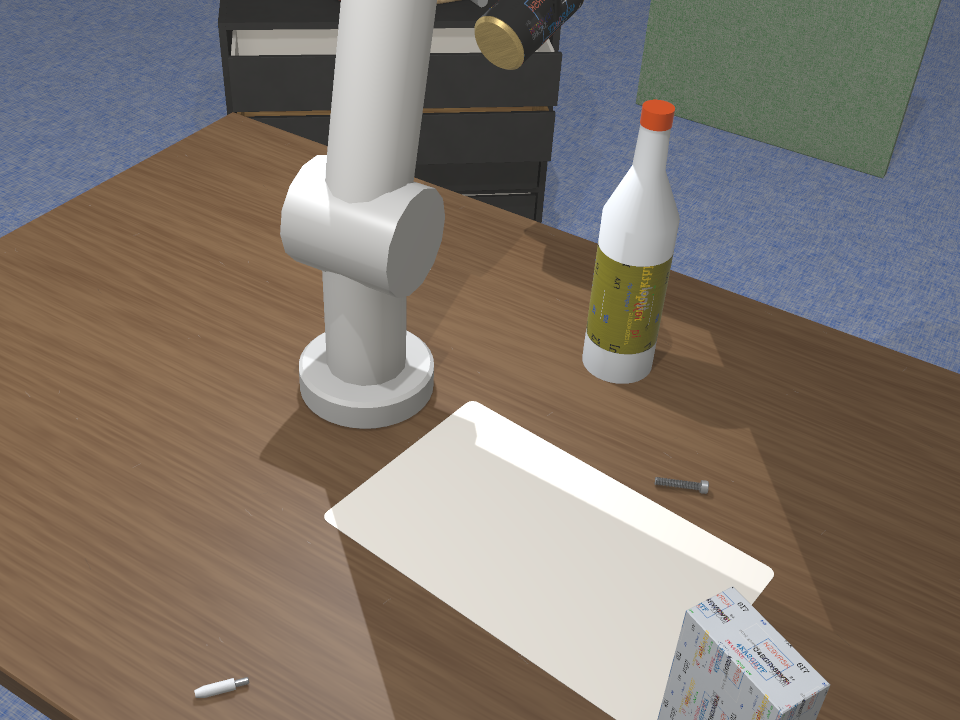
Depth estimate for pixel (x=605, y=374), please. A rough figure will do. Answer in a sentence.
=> Pixel (x=605, y=374) has a depth from the camera of 117 centimetres.
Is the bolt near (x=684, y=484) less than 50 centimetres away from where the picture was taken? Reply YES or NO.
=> NO.
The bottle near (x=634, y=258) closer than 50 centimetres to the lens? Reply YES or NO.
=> NO.
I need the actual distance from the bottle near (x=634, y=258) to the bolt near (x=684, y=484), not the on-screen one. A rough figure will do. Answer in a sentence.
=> Taking depth into account, the bottle near (x=634, y=258) and the bolt near (x=684, y=484) are 22 centimetres apart.
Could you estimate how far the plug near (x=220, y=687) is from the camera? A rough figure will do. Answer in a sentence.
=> The image puts the plug near (x=220, y=687) at a depth of 85 centimetres.
